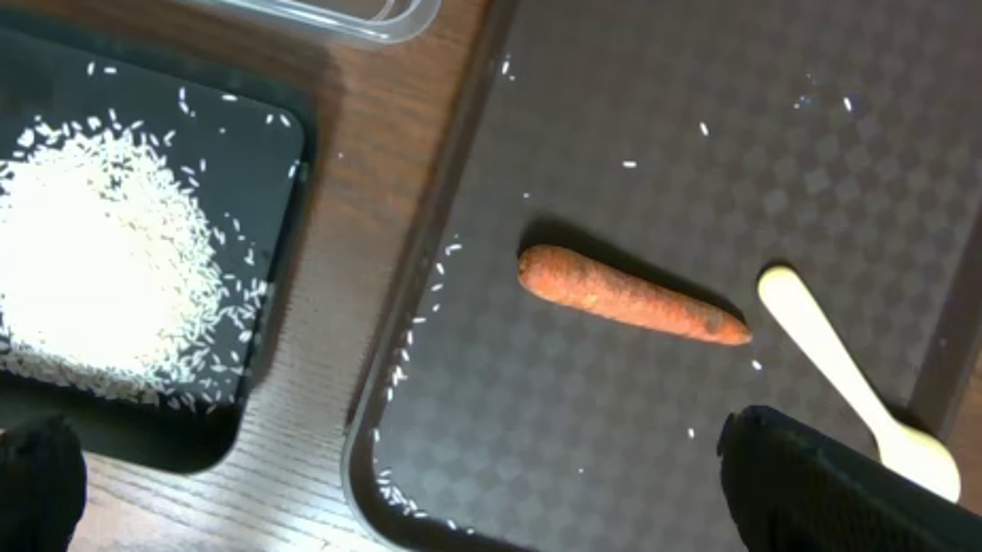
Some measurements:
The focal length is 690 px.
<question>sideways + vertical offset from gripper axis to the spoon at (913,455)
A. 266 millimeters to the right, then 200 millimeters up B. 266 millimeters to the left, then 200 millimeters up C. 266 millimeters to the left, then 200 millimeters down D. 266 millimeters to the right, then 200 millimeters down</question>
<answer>D</answer>
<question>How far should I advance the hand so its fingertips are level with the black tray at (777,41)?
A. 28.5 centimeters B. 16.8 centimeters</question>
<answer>A</answer>
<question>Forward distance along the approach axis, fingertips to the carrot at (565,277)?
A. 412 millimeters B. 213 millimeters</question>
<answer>B</answer>
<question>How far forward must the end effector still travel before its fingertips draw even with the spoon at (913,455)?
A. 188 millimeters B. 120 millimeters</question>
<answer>A</answer>
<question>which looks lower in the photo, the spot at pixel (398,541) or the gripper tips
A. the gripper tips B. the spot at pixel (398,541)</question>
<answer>B</answer>
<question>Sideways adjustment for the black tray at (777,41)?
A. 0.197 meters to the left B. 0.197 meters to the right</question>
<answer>B</answer>
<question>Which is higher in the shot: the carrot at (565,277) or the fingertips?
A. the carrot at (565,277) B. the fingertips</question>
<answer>A</answer>
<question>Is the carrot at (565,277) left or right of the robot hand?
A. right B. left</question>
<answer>A</answer>
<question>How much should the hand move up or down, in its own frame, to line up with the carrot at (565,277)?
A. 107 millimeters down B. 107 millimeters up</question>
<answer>A</answer>
